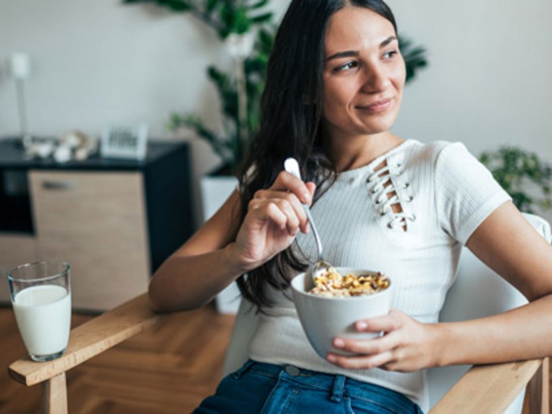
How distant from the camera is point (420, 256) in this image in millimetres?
1321

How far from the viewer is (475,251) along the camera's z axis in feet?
4.15

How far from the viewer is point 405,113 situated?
3.05 m

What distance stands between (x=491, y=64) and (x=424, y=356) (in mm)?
2104

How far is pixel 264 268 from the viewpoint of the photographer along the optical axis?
4.54 ft

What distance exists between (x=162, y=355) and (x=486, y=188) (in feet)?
5.54

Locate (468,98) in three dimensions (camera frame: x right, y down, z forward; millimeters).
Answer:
(750, -424, 2994)

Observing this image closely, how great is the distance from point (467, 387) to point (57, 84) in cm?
279

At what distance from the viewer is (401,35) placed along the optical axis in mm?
2979

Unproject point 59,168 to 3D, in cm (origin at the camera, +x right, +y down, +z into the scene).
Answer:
(-85, -15, 297)

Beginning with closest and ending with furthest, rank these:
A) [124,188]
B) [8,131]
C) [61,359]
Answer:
[61,359]
[124,188]
[8,131]

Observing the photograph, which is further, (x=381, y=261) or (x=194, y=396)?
(x=194, y=396)

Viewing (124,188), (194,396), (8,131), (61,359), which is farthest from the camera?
(8,131)

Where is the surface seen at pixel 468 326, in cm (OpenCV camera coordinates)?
(28, 18, 113)

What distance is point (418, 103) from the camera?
304 cm

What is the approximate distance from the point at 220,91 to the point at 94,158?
1.92ft

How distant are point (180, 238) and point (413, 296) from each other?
206cm

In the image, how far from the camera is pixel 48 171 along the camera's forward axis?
2992 millimetres

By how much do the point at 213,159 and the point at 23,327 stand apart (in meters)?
2.19

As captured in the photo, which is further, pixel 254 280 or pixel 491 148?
pixel 491 148

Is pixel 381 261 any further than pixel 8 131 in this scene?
No

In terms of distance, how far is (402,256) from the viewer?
1.31 m

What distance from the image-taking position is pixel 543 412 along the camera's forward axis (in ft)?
4.28
